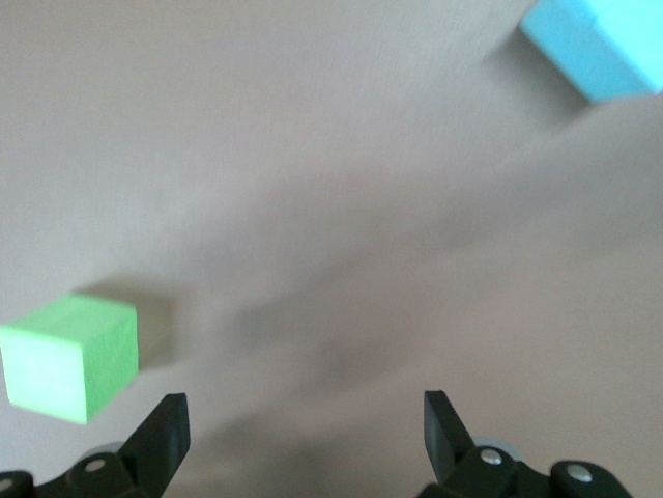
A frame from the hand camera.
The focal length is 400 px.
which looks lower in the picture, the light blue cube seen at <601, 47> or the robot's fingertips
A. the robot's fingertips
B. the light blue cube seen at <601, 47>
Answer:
A
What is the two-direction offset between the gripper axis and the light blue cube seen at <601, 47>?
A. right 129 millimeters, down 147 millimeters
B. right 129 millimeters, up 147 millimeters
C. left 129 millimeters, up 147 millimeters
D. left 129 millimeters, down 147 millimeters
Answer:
B
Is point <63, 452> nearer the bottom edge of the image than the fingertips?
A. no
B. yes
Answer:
B
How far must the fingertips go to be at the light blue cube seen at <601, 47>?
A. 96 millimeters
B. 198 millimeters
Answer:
B
